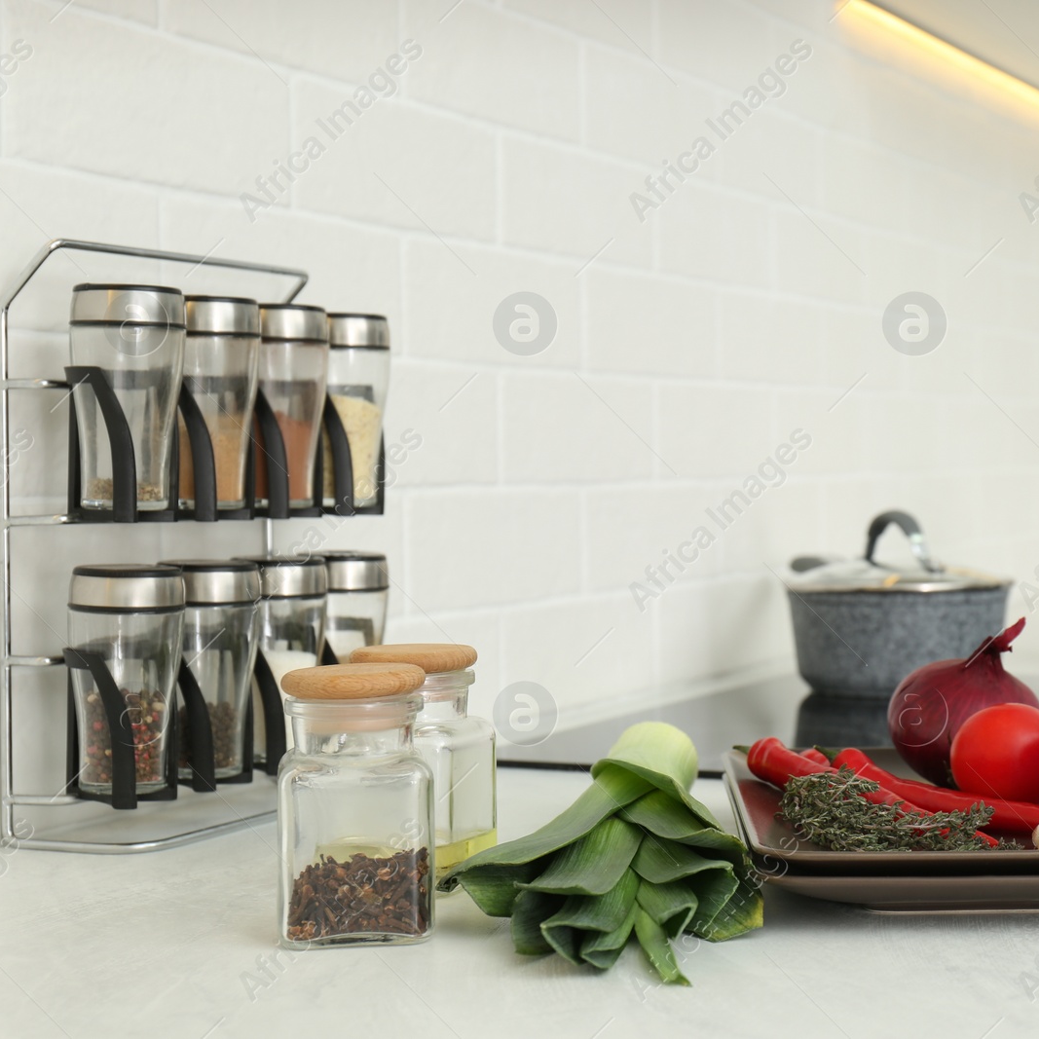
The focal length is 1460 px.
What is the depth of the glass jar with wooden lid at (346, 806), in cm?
63.1
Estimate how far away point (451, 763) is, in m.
0.75
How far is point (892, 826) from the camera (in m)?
0.69
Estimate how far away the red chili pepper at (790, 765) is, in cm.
83.2
